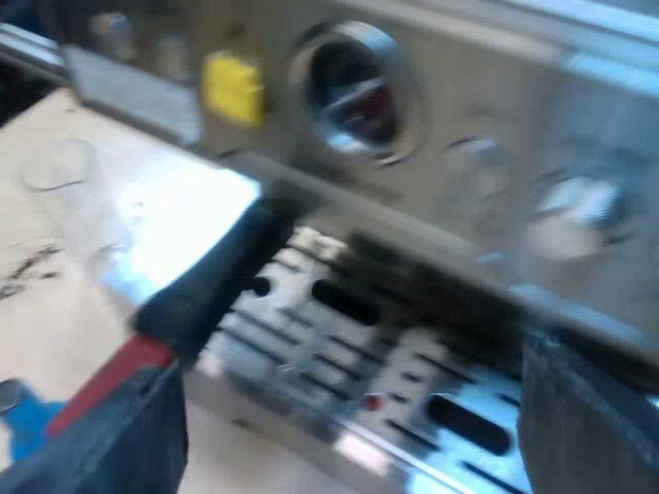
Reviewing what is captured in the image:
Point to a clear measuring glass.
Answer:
[60, 167]

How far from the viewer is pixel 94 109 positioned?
0.284 m

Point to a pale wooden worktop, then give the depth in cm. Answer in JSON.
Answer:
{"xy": [62, 329], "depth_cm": 48.9}

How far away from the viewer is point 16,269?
0.532 metres

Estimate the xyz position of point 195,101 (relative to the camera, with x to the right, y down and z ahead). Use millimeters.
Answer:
(-54, -59, 238)

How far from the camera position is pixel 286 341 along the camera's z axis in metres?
0.408

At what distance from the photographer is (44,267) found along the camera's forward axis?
53.1cm

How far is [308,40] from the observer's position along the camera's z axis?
0.189m

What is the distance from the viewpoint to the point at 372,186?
216mm

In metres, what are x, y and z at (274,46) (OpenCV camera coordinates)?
(-0.020, -0.066, 0.198)

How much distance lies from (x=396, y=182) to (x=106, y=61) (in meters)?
0.131

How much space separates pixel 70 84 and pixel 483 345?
0.274 metres

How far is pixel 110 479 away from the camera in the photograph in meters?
0.080

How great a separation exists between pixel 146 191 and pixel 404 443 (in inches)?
13.80

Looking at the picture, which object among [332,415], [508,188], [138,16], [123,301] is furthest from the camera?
[123,301]

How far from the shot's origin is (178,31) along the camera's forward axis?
0.217m

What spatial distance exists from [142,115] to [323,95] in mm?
100

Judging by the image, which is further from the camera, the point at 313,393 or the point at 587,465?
the point at 313,393

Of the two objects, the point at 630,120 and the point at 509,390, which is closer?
the point at 630,120
